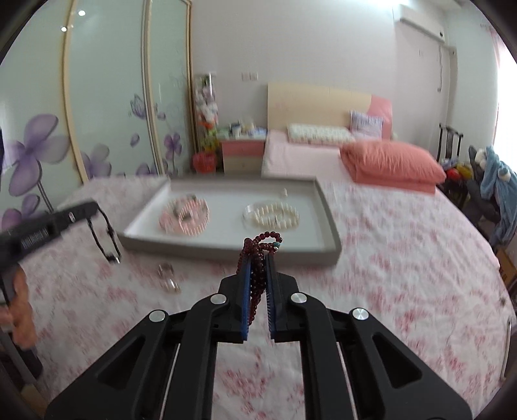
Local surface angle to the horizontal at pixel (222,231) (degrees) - 1 degree
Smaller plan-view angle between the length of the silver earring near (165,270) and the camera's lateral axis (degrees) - 58 degrees
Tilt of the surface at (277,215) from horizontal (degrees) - 5 degrees
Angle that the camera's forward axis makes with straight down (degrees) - 56 degrees
